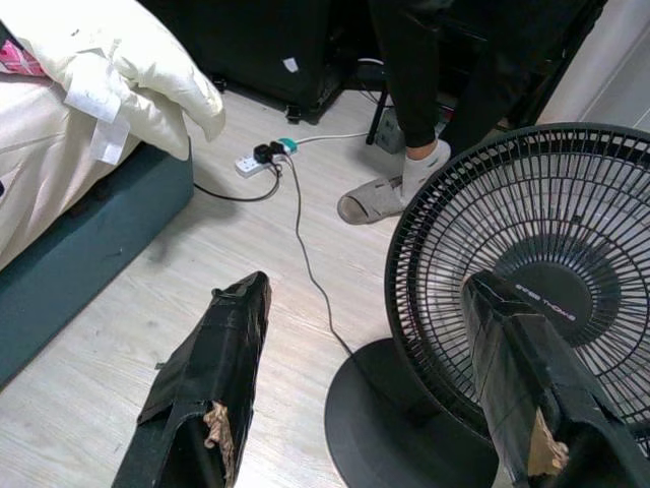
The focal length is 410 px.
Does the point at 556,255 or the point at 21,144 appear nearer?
the point at 556,255

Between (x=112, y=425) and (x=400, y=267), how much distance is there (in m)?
0.587

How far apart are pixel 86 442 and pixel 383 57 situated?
0.883 meters

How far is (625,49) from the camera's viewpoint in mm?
1057

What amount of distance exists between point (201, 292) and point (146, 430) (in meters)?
0.865

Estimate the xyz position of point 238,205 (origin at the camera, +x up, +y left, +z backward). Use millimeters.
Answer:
(86, 219, -1039)

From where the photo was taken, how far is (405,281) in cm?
47.9

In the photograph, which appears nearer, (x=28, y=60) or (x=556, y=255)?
(x=556, y=255)

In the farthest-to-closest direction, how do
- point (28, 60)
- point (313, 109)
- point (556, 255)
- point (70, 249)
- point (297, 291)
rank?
1. point (313, 109)
2. point (297, 291)
3. point (70, 249)
4. point (28, 60)
5. point (556, 255)

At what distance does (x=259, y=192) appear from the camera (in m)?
1.070

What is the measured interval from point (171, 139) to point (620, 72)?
1095 mm

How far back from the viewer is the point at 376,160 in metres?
1.198

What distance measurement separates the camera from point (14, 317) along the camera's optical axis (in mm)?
654

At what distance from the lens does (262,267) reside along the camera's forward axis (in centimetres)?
93.9

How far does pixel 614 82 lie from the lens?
1.042 m

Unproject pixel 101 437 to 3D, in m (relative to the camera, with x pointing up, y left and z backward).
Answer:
(-0.334, 0.379, -0.693)

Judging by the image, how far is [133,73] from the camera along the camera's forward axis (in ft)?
1.904

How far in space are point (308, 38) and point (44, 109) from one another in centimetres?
67.8

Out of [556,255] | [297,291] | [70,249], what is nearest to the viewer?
[556,255]

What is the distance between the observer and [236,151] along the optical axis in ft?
3.759

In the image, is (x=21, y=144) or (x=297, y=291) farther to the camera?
(x=297, y=291)

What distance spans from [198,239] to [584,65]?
1.133 m

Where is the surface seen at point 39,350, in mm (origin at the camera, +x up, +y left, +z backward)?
(-205, 534, -764)
